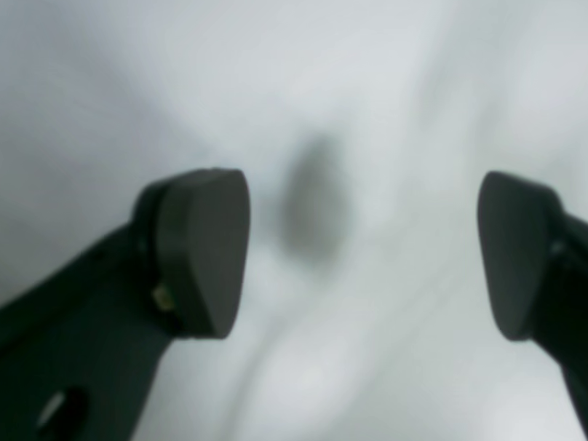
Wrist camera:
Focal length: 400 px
Depth comparison between the point at 581,339 and the point at 467,100: which is farther?
Answer:
The point at 467,100 is the more distant one.
The point at 451,86 and the point at 467,100: distance? A rough figure will do.
Answer:
That's roughly 13 millimeters.
The point at 153,12 from the point at 490,228, distance? A rough figure will do.
Answer:
That's roughly 252 millimeters.
What's the depth to the point at 451,86? A rough figure will do.
Answer:
230 millimeters, roughly.
Compared with the point at 490,228, is the point at 480,355 closer to the camera?
Answer:
No.
How far away does the point at 325,139 sit from the point where this was shot? A rough figure will do.
Answer:
Approximately 236 millimeters.
what is distance of the point at 153,12 to the camera
A rough figure will do.
Answer:
Looks like 263 millimeters.
How long would a straight line from the point at 480,355 to the point at 325,139 be? A rough figure will do.
Answer:
I'd say 152 millimeters.
